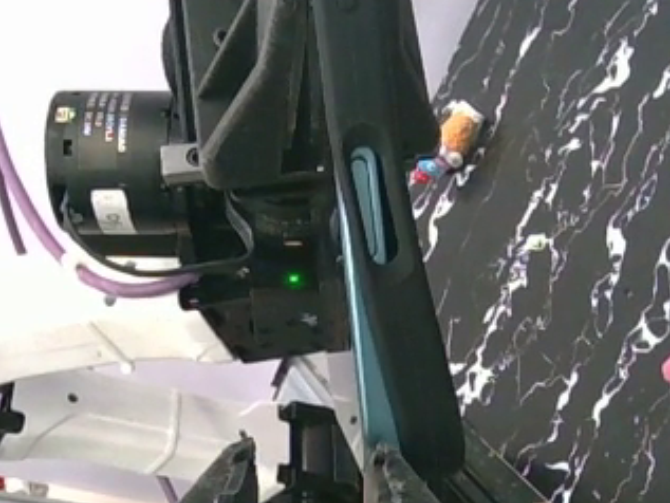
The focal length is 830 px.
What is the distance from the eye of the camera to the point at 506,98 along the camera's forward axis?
74.2 centimetres

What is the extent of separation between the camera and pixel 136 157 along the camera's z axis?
0.31 meters

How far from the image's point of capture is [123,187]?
311 millimetres

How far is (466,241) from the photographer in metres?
0.73

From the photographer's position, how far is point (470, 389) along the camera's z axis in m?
0.66

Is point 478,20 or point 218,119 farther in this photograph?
point 478,20

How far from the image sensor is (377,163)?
0.15 m

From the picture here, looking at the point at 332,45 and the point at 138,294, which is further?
the point at 138,294

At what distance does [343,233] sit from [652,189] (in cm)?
46.9

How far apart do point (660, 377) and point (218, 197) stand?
0.32 metres

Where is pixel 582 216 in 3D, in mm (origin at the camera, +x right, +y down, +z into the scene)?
(180, -24, 613)

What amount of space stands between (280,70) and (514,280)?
502mm

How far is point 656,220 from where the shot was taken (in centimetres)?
55.3

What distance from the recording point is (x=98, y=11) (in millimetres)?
758

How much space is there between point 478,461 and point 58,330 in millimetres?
351

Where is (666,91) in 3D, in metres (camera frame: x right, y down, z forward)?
(0.226, -0.108, 0.584)

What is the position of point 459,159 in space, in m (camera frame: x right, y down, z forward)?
(0.111, -0.080, 0.755)

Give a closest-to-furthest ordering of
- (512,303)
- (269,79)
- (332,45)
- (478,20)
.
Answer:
(332,45) < (269,79) < (512,303) < (478,20)

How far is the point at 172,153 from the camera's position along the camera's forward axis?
0.831 ft

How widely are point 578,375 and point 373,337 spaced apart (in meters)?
0.46

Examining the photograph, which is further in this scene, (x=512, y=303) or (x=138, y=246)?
(x=512, y=303)

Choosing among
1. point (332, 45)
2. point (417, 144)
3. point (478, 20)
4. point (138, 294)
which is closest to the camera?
point (332, 45)

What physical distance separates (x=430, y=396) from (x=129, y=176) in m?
0.20
